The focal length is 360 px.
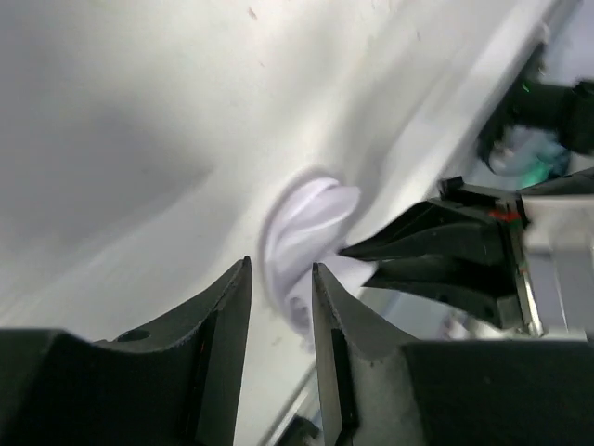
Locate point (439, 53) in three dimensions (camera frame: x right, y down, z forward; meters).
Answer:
(0.126, -0.150, 0.315)

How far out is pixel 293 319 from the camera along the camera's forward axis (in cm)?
27.2

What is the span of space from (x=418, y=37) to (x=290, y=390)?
1.046ft

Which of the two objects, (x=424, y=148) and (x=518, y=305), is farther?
(x=424, y=148)

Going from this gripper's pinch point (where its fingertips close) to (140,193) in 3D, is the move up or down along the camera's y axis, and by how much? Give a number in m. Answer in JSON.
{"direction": "up", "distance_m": 0.032}

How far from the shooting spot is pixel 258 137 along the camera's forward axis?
201 mm

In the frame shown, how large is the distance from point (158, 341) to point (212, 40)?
141mm

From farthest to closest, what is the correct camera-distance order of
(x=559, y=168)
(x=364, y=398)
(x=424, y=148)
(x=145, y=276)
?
(x=559, y=168)
(x=424, y=148)
(x=145, y=276)
(x=364, y=398)

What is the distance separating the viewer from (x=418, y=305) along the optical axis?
516 millimetres

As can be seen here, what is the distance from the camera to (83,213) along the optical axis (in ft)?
0.482

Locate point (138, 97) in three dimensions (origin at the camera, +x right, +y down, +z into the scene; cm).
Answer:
(-6.4, -5.2, 14.7)

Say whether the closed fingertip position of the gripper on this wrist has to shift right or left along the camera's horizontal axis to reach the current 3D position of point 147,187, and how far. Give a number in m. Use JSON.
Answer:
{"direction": "left", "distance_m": 0.061}

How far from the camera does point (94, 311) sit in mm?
166

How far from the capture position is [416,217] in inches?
9.85

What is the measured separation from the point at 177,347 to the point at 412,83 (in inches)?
11.79

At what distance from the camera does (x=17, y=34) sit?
0.114m

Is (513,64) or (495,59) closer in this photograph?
(495,59)

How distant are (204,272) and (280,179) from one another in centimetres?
7.2

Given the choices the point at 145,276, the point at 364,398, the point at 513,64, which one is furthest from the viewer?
the point at 513,64

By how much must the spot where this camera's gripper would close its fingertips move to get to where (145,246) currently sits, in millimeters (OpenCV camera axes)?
(-66, -8, 24)

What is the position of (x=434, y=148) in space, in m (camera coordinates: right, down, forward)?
(0.145, -0.080, 0.378)

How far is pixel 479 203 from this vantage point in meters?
0.229

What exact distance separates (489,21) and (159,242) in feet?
1.289

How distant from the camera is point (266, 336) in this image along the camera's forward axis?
0.901 ft

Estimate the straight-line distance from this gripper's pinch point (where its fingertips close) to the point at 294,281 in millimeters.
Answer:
120

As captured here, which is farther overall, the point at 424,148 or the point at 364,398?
the point at 424,148

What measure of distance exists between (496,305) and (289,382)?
0.199 meters
